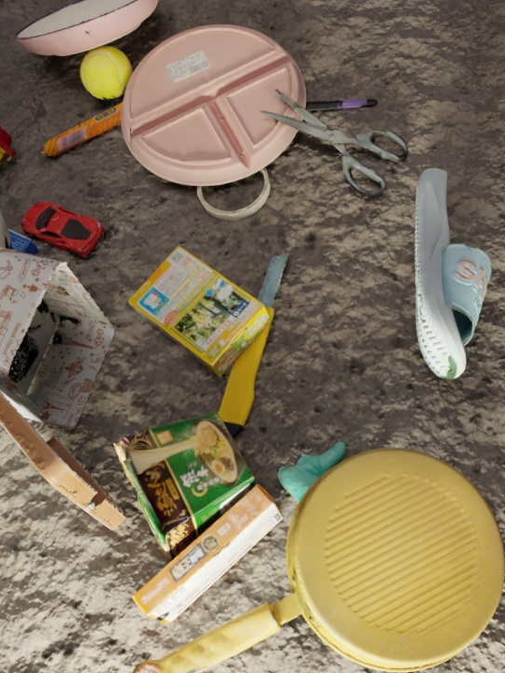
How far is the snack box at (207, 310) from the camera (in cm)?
93.0
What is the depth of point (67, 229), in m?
1.002
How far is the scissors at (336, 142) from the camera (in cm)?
98.8
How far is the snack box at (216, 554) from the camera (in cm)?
80.7
